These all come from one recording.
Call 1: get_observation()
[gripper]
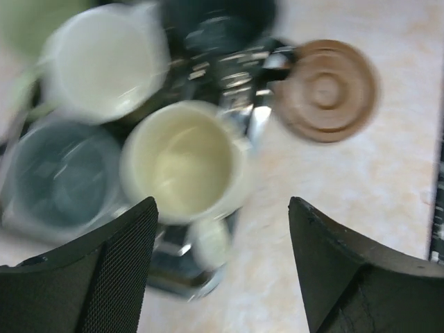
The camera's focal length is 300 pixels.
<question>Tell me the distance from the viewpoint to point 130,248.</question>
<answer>~104 mm.</answer>
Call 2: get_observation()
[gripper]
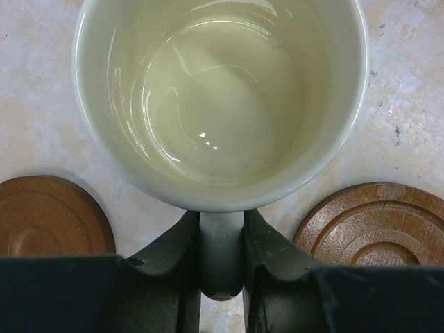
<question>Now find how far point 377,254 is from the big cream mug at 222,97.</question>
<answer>~132 mm.</answer>
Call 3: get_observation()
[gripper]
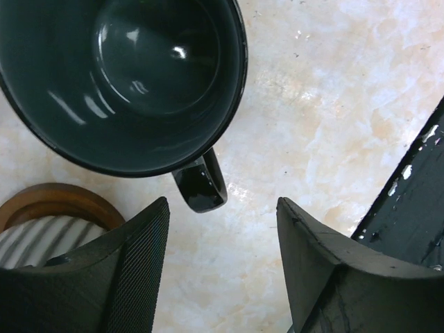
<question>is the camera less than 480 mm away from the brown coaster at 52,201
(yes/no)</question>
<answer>Yes.</answer>
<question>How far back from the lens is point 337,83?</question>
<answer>~202 mm.</answer>
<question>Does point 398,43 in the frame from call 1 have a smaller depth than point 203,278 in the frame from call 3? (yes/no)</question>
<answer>No.</answer>
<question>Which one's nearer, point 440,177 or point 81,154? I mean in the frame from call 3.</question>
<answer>Point 81,154.</answer>
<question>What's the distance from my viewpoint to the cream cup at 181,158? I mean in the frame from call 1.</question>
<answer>~320 mm.</answer>
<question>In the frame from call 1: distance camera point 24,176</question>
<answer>~250 mm.</answer>
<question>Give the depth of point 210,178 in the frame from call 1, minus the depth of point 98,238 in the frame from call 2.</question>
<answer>119 mm.</answer>
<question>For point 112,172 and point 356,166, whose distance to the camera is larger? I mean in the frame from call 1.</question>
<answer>Point 356,166.</answer>
